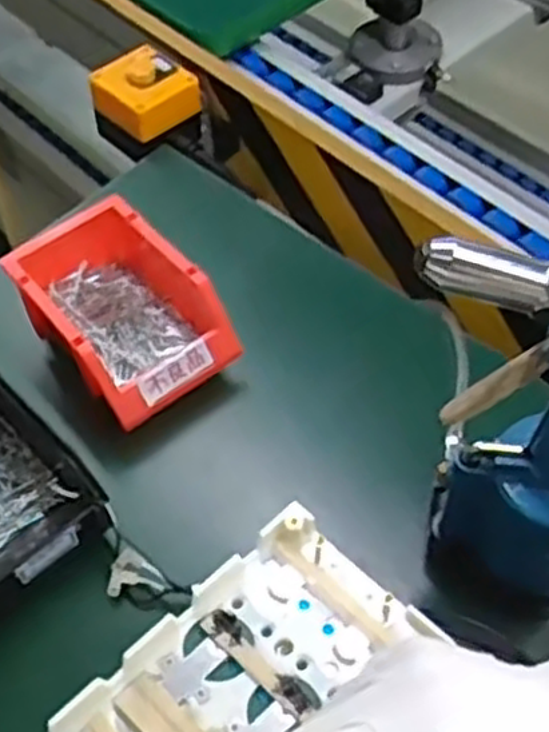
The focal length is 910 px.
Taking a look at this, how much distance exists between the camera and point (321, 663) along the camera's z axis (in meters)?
0.41

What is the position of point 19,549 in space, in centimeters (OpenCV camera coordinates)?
(-17.9, 12.9, 62.1)

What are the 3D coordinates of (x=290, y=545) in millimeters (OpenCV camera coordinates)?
(8, 89, 441)

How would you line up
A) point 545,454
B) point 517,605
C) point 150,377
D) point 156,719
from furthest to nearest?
1. point 150,377
2. point 517,605
3. point 545,454
4. point 156,719

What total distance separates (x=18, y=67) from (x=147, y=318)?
1502 mm

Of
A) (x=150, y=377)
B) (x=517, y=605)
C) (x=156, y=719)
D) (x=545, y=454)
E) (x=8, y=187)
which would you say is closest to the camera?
(x=156, y=719)

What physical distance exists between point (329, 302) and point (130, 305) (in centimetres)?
22.5

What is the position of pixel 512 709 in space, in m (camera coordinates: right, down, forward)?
(0.068, 0.098, 0.252)

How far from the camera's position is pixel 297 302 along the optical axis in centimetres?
88.4

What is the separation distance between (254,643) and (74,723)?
8.9 centimetres

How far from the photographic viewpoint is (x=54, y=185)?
1.58m

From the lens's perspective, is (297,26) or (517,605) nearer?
(517,605)

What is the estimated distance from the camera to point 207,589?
42.3 cm

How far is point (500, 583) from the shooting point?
0.58m

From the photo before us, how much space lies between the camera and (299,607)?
16.72 inches

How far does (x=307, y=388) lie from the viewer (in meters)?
0.92

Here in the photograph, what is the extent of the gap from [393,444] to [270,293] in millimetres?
190

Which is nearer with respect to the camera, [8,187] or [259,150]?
[259,150]

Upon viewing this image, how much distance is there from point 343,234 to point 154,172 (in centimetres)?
19.2

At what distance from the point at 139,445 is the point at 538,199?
0.99 meters

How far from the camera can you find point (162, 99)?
34.83 inches

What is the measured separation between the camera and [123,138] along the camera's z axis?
0.91 meters

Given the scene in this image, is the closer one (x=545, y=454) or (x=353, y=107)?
(x=545, y=454)
